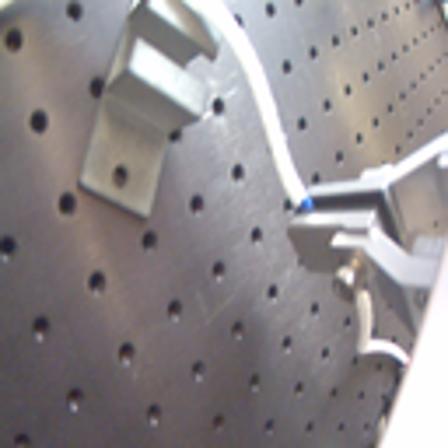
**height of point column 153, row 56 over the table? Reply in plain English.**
Measured up from the table, point column 153, row 56 is at 1.1 in.

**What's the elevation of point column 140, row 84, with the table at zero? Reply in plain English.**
Relative to the table, the height of point column 140, row 84 is 1.0 in.

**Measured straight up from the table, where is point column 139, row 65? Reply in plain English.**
Point column 139, row 65 is 1.1 in above the table.

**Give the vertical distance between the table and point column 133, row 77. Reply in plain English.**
Measured up from the table, point column 133, row 77 is at 1.0 in.

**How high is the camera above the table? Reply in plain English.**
The lens's height over the table is 5.2 in.

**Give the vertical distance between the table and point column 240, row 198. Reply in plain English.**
Measured up from the table, point column 240, row 198 is at 0.0 in.

